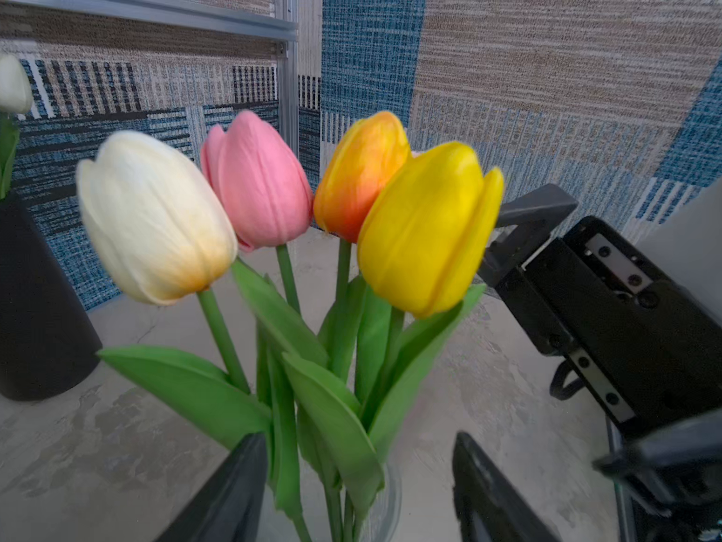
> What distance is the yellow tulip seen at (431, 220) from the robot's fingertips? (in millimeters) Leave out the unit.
68
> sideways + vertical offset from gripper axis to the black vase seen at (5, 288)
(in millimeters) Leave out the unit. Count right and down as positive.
-336, 63
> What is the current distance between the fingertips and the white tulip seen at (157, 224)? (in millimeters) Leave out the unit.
81
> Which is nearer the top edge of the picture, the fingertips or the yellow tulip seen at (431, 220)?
the yellow tulip seen at (431, 220)
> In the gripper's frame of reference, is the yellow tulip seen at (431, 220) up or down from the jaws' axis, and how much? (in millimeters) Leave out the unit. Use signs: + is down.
-60
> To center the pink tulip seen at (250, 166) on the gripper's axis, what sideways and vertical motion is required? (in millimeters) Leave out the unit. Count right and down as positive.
-33, -70
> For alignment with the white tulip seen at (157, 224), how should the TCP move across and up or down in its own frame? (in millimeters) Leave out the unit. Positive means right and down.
-51, -61
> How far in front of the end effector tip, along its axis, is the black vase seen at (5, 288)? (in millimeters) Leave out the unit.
206
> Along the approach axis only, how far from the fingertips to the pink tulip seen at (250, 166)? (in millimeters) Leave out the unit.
45
